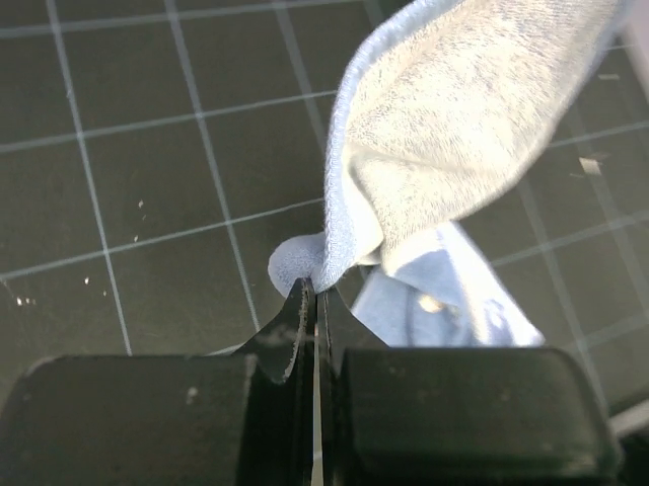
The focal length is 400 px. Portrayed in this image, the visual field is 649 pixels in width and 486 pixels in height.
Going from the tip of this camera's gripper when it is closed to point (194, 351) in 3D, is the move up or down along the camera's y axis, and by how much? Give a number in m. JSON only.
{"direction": "down", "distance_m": 0.072}

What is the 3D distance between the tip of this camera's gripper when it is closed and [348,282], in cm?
22.5

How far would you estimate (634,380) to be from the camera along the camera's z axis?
0.419 meters

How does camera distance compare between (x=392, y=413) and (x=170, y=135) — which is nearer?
(x=392, y=413)

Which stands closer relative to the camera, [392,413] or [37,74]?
[392,413]

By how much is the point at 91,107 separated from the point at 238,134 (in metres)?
0.131

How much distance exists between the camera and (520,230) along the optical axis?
425 mm

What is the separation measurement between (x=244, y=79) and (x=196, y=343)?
0.255m

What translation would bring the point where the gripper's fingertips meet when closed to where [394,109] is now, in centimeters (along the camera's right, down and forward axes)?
(3.7, -8.3, 4.1)

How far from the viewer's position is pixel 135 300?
33.1 cm

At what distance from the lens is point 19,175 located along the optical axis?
1.086 ft

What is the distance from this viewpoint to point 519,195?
0.433 meters

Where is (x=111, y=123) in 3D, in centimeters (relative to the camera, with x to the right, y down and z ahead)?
(-19.3, -11.0, 35.6)

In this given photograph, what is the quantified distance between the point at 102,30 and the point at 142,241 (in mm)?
208

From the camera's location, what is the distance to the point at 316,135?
39.6cm

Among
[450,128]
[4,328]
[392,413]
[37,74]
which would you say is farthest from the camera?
[37,74]

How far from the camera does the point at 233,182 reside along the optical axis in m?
0.369

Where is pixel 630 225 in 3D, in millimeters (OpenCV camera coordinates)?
(355, -23, 458)

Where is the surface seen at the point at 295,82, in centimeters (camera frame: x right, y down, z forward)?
(-3.0, -16.5, 40.3)

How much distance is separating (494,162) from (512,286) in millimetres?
251

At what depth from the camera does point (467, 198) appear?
207mm

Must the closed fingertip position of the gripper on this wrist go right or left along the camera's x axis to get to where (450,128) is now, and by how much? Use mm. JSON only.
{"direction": "right", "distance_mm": 64}

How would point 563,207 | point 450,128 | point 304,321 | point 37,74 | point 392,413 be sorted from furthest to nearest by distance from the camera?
point 563,207 > point 37,74 > point 450,128 > point 304,321 > point 392,413

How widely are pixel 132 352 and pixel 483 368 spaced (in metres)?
0.345

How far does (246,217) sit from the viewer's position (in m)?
0.365

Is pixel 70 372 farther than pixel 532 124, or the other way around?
pixel 532 124

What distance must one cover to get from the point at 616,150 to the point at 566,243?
148 mm
